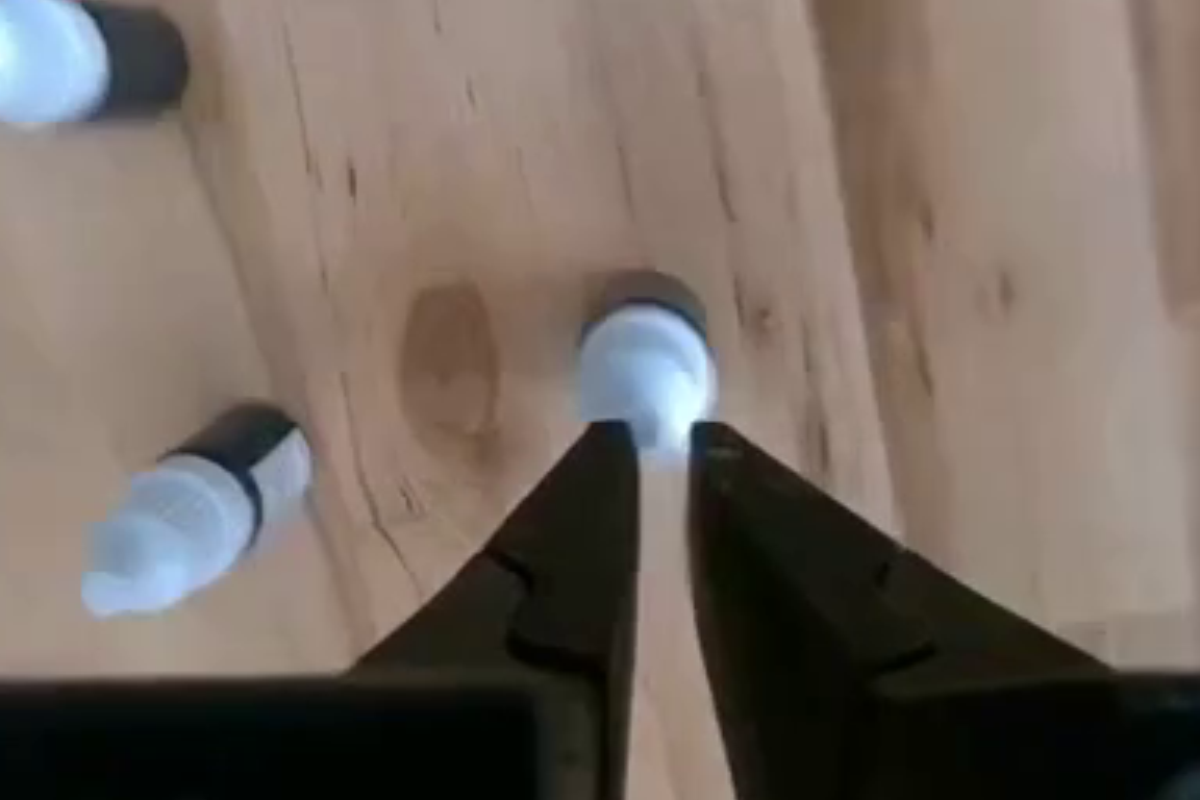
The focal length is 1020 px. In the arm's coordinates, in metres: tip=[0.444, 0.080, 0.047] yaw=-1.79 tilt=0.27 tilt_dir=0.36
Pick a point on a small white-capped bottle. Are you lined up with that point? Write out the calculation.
Small white-capped bottle: at (645, 360)
Spot straight below the gripper: (685, 385)
Offset right in the picture ≈ -0.006 m
Offset up in the picture ≈ 0.004 m
Picture right, in the arm's axes = (cos(yaw), sin(yaw)) = (cos(-1.79), sin(-1.79)) = (-0.217, -0.976)
Picture up, in the arm's axes = (-sin(yaw), cos(yaw)) = (0.976, -0.217)
Move = offset right × picture right + offset up × picture up = -0.006 × (-0.217, -0.976) + 0.004 × (0.976, -0.217) = (0.005, 0.005) m
Target = tip + move = (0.444, 0.080) + (0.005, 0.005) = (0.449, 0.085) m
Distance to move = √(0.005² + 0.005²) = 0.007 m
Lined up (within 0.02 m)? 0.007 < 0.02, so yes
